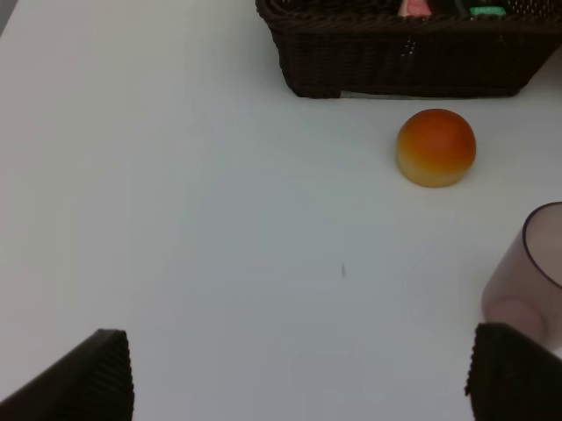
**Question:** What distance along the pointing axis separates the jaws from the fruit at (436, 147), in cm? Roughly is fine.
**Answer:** 32

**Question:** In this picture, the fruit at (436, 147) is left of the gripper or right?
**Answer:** right

